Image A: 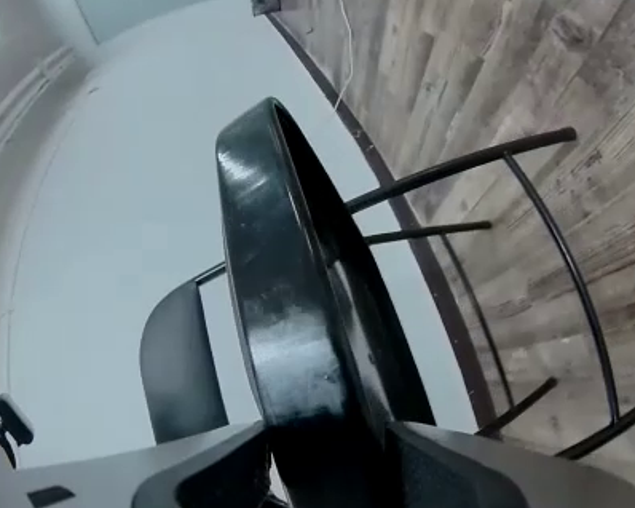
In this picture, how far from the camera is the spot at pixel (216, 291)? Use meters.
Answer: I'd say 0.77m.
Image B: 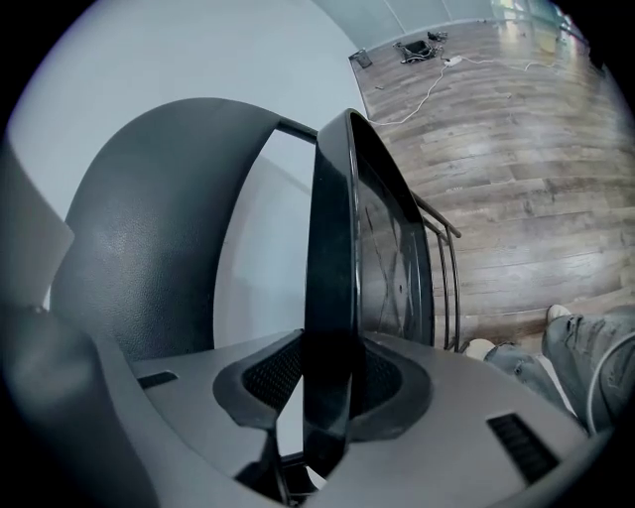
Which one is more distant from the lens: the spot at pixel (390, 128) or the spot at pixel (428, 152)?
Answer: the spot at pixel (390, 128)
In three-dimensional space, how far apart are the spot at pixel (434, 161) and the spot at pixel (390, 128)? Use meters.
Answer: 0.47m
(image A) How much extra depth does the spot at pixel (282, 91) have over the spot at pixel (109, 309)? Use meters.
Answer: I'd say 0.59m.
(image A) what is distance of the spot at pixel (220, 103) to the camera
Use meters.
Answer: About 1.31m.
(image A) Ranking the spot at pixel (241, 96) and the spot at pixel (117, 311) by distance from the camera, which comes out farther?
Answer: The spot at pixel (241, 96) is further.
